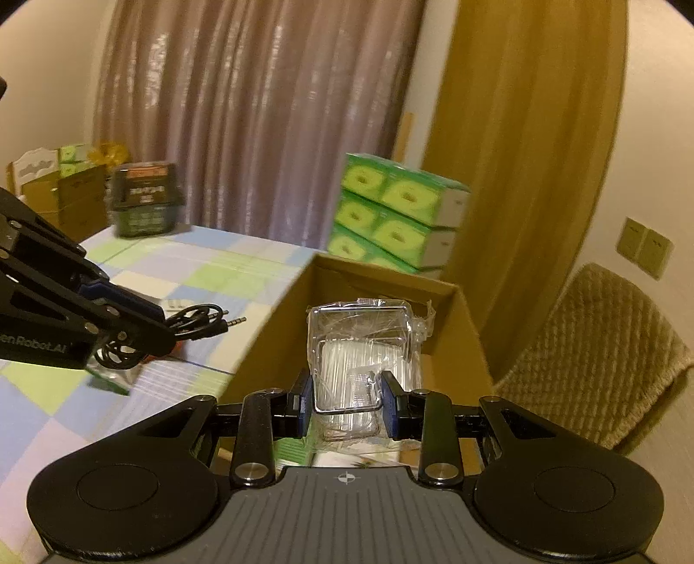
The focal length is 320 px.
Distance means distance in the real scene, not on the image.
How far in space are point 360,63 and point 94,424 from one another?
158.2cm

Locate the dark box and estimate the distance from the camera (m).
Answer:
[144, 199], 0.620 m

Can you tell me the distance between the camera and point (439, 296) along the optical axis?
445mm

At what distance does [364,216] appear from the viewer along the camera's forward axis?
65.6cm

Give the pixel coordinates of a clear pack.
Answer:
[362,346]

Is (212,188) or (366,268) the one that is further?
(212,188)

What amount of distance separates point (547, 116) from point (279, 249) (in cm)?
73.2

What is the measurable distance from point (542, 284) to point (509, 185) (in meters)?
0.303

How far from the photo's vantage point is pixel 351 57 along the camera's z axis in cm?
119.0

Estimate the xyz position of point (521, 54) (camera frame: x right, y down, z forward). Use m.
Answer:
(0.406, -0.569, 0.505)

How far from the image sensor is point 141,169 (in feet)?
1.936

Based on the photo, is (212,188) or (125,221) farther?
(212,188)

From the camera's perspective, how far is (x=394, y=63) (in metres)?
1.171

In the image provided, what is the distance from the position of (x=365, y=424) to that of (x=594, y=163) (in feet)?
2.943

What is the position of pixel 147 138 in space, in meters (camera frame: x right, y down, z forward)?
(-1.085, -0.889, 1.372)

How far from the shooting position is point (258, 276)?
0.625m

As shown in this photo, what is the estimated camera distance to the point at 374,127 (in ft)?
4.381

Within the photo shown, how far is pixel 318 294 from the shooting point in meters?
0.477

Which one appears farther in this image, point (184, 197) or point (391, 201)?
point (184, 197)
